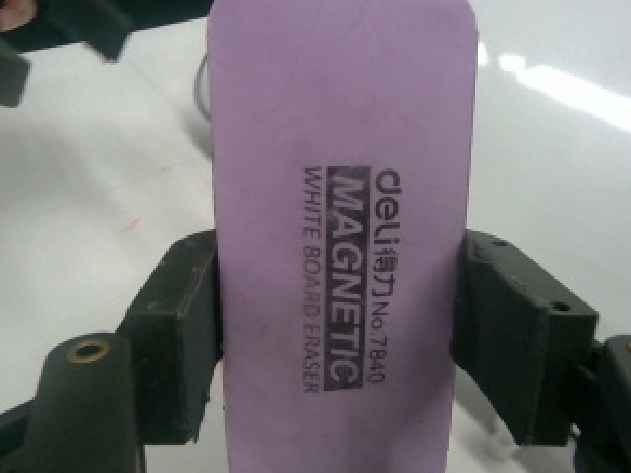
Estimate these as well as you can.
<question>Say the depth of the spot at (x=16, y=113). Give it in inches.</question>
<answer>Somewhere near 14.0in.</answer>
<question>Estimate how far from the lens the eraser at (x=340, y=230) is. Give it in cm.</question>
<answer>Depth: 8.6cm.</answer>
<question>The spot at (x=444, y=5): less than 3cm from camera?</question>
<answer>nope</answer>
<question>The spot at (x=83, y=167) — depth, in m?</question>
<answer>Somewhere near 0.312m.</answer>
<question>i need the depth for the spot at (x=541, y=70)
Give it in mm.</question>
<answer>Depth: 424mm.</answer>
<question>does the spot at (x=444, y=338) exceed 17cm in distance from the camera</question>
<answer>nope</answer>
